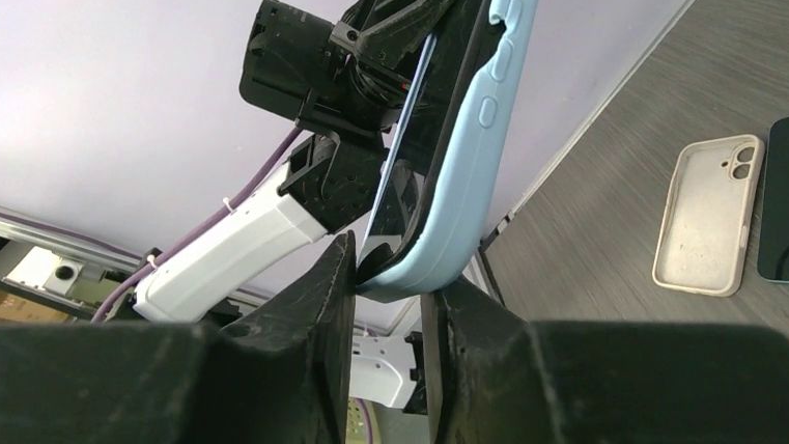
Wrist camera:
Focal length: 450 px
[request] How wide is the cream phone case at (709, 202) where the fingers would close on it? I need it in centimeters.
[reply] Somewhere near 8 centimeters.
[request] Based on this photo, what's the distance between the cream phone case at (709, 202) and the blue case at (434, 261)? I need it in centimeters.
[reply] roughly 43 centimeters
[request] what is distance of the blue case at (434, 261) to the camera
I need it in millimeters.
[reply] Somewhere near 97 millimeters.
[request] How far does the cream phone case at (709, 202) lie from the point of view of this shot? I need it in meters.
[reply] Depth: 0.42 meters.
